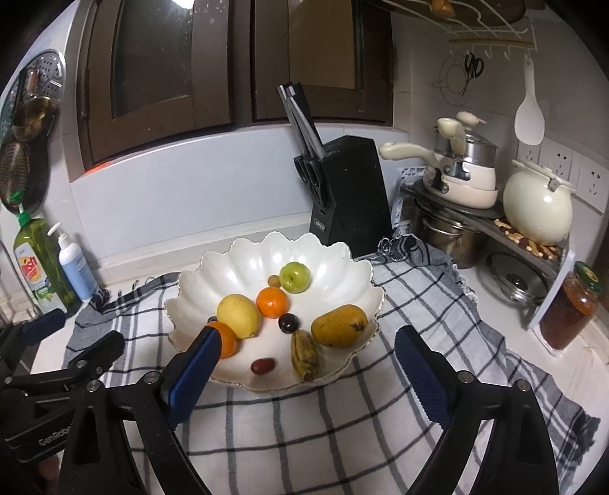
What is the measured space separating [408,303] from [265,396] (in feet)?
0.849

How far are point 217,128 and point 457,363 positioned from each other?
55.4 cm

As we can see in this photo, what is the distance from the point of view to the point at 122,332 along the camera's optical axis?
11.52 inches

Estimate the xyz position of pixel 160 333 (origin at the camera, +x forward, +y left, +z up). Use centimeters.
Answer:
(30.2, 22.8, -11.1)

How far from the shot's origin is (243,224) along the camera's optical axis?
18.46 inches

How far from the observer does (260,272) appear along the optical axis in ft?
1.295

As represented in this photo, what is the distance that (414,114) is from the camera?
0.449 metres

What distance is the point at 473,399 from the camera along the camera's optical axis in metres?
0.054

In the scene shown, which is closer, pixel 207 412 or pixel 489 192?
pixel 207 412

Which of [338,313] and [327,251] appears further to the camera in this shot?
[327,251]

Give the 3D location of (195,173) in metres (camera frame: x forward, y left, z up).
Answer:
(0.378, 0.208, 0.164)

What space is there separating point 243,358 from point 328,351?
107mm

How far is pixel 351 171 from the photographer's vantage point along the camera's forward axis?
0.355 metres

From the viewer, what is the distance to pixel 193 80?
0.965 ft

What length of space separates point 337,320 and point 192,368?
0.202m

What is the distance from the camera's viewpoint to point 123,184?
32.6 cm

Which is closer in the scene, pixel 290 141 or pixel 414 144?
pixel 414 144

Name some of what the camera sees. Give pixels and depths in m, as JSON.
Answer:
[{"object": "scalloped white bowl", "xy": [244, 267], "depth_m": 0.388}, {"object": "checked cloth", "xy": [324, 419], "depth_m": 0.212}]
